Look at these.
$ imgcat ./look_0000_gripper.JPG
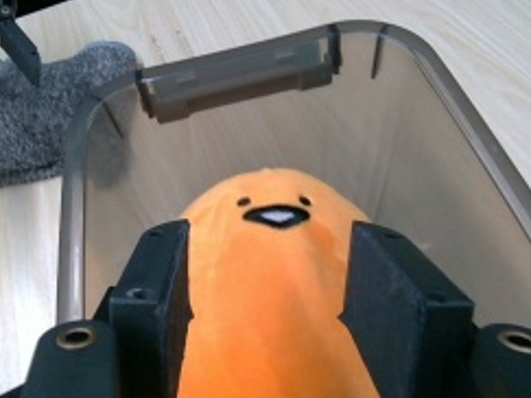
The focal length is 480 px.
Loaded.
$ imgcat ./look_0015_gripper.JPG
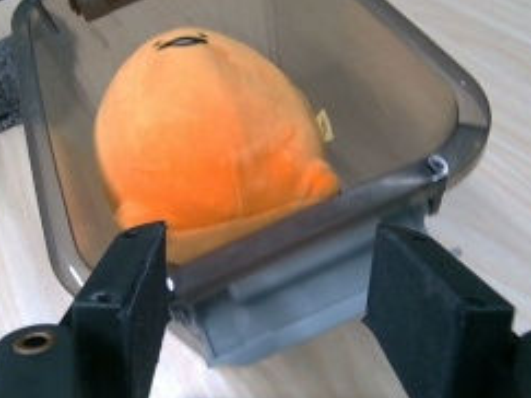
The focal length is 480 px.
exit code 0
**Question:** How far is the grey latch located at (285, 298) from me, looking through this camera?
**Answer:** around 16.2 cm

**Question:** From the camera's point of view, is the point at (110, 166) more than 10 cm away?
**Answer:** yes

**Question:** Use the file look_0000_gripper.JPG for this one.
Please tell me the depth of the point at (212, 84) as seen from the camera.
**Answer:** around 23.3 cm

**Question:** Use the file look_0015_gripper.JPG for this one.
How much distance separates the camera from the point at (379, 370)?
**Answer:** around 24.7 cm

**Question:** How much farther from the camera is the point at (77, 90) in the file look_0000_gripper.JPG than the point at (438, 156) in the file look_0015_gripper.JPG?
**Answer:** 21.7 cm

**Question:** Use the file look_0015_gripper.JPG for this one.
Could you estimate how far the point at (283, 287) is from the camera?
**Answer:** around 16.4 cm

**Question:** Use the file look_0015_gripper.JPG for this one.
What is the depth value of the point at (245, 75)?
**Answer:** around 24.3 cm

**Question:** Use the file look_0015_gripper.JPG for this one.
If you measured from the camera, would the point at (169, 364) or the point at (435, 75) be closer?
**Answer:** the point at (435, 75)

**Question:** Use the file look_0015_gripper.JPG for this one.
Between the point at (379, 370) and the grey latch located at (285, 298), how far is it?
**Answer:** around 11.3 cm

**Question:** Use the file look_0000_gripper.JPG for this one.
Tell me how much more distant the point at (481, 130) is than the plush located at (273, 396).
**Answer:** around 2.9 cm

